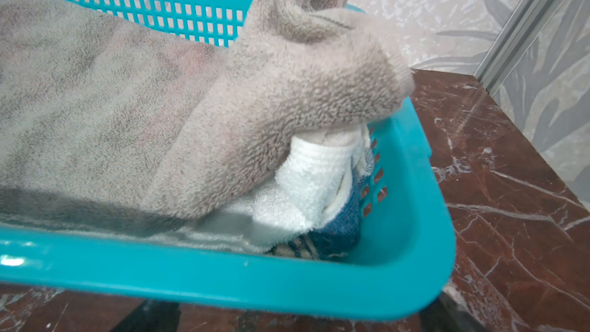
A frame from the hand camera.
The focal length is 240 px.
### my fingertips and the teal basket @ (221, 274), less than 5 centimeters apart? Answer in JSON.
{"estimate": true}

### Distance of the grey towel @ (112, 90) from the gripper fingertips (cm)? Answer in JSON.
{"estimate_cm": 20}

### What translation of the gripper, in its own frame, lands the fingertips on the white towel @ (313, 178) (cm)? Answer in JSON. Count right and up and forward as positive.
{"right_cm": 1, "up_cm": 4, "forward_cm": 2}

